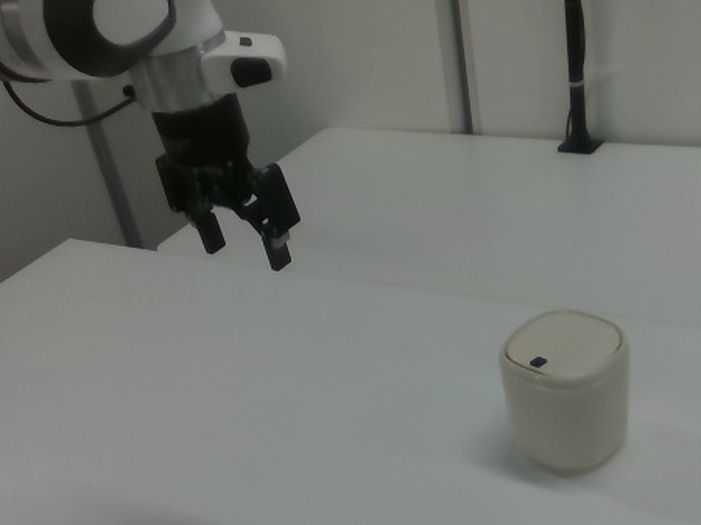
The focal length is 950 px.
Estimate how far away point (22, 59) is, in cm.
69.1
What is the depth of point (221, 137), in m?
0.815
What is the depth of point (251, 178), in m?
0.824
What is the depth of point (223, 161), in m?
0.825
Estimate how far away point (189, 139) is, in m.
0.807
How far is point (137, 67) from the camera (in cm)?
76.9
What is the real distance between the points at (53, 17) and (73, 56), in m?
0.029
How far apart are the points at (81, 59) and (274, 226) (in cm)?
22.2
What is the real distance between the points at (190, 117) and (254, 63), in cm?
7.3
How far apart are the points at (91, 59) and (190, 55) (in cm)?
10.3
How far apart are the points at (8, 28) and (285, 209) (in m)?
0.266
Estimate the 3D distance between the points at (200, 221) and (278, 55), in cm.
20.3
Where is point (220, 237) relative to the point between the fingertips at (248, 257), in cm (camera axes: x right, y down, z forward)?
-3.3, -2.2, 2.3
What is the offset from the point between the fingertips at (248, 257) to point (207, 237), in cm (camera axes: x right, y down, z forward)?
-4.2, -2.1, 1.0
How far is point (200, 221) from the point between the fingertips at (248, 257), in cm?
5.8
